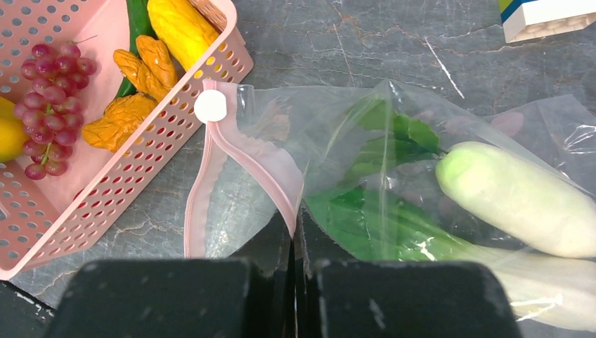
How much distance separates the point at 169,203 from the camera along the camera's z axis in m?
0.318

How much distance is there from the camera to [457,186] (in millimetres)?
248

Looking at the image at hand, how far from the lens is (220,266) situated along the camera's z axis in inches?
1.32

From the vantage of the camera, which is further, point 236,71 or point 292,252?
point 236,71

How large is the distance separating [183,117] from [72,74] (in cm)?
15.7

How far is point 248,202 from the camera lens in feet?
0.995

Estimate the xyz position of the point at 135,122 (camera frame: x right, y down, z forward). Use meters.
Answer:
(-0.161, -0.047, 0.303)

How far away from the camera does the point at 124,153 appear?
239 mm

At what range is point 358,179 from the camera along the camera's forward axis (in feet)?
0.947

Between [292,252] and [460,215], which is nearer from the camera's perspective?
[292,252]

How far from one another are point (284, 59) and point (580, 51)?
10.54 inches

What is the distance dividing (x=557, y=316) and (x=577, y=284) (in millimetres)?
30

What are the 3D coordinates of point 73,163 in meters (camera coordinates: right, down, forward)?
(-0.248, -0.008, 0.335)

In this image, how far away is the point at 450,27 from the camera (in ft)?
0.939

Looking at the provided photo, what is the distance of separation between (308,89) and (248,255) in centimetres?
24.6

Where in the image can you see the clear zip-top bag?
(393, 148)

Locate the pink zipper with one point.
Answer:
(246, 151)

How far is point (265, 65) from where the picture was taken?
312mm

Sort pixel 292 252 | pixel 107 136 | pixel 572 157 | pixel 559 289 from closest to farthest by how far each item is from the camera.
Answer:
pixel 292 252 < pixel 559 289 < pixel 572 157 < pixel 107 136
